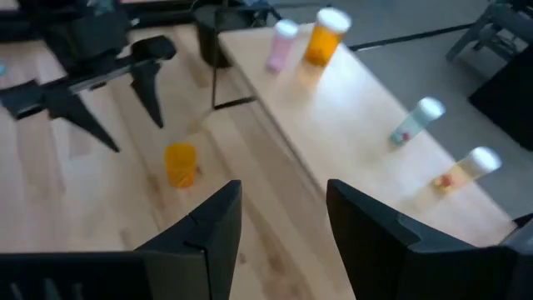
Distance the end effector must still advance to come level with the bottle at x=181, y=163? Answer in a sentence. Along the tool axis, the bottle at x=181, y=163 sits beyond the tool tip by 23.6cm.
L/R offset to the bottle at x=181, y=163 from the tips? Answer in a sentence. Measured left/right from the fingertips, the bottle at x=181, y=163 sits 12.3cm left.
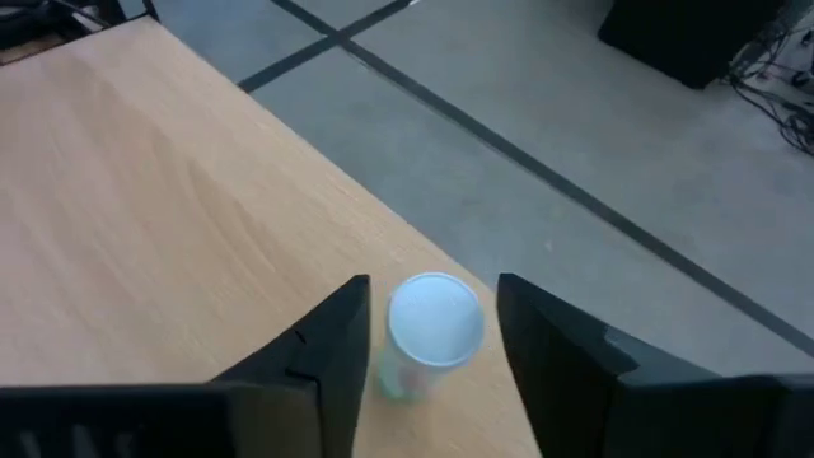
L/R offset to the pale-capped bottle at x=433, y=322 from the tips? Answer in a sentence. Measured left/right from the fingertips, the pale-capped bottle at x=433, y=322 sits 0.3cm left.
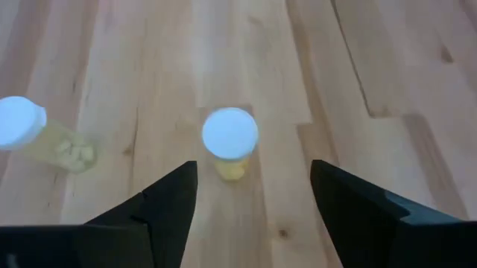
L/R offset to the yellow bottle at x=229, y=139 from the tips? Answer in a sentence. Measured left/right from the fingertips, the yellow bottle at x=229, y=139 sits 1.4cm left.
